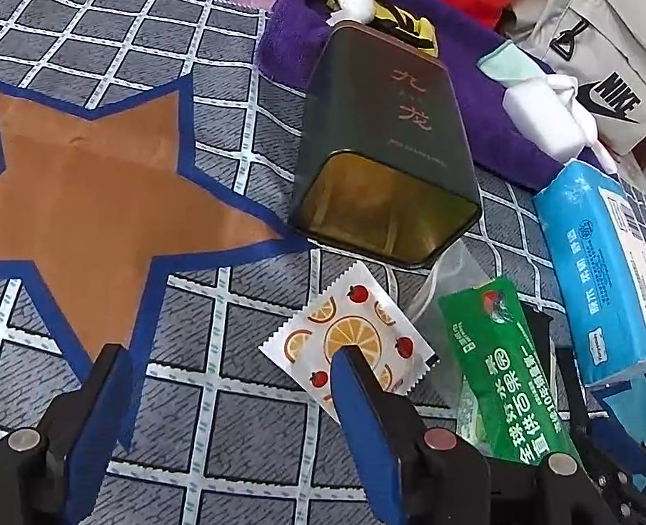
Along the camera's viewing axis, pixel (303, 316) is 18.9 cm out.
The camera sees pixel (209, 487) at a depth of 14.3 cm.
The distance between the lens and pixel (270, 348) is 17.9 cm.
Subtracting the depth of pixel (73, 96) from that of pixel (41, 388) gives -6.3 cm.
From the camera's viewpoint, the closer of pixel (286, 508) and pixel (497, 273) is pixel (286, 508).
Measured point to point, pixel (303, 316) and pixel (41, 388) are 11.1 cm apart.
